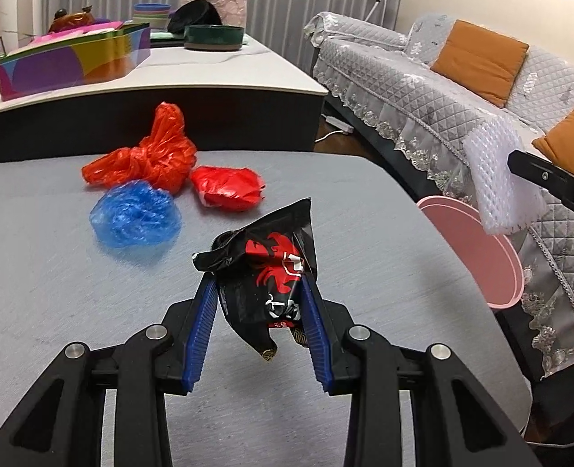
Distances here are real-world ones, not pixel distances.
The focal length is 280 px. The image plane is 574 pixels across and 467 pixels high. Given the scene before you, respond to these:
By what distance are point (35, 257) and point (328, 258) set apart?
29.6 centimetres

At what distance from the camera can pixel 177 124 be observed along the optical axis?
0.270 meters

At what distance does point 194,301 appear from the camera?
3.74 inches

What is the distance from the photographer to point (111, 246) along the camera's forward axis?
221 millimetres

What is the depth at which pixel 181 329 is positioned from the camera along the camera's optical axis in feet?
0.265

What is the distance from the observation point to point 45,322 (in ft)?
0.507

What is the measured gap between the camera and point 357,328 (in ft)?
0.270

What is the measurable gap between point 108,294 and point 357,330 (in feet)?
0.666

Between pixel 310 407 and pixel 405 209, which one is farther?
pixel 405 209

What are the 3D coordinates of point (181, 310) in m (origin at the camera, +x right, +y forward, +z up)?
(-0.036, 0.090, -0.027)

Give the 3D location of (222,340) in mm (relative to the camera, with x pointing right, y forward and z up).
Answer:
(-46, 193, -80)

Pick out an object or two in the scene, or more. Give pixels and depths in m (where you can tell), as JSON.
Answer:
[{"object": "red bag", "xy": [227, 186], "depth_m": 0.276}, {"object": "blue plastic bag", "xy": [135, 218], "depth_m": 0.236}, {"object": "pink bin", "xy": [481, 250], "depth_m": 0.470}, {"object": "grey table", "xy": [10, 300]}, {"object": "orange-red plastic bag", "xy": [151, 154], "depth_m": 0.261}]

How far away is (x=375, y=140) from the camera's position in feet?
3.533

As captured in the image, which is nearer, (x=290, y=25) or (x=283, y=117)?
(x=283, y=117)

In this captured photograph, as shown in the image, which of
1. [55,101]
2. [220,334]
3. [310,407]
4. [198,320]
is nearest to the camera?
[198,320]

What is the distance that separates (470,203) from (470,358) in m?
0.601

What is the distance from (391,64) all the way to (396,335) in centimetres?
111.3

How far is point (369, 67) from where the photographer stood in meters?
1.018
